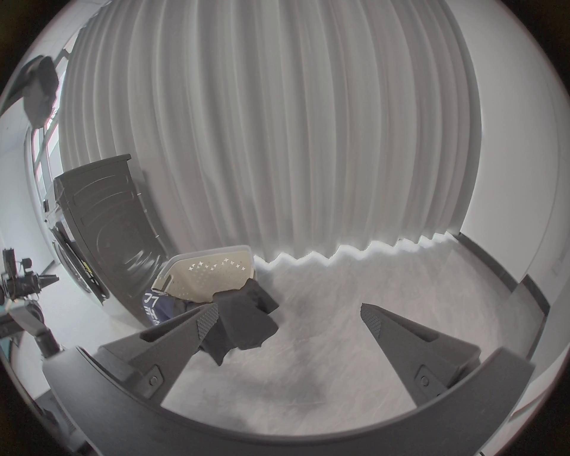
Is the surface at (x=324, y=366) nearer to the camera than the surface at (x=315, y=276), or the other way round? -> The surface at (x=324, y=366).
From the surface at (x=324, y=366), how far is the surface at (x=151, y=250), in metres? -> About 0.972 meters.
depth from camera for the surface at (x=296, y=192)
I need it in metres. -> About 0.771 meters.
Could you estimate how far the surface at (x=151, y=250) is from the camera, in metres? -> About 0.655 meters.
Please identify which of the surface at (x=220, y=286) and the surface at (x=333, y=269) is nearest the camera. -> The surface at (x=220, y=286).
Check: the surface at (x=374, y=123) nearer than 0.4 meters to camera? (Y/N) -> N.
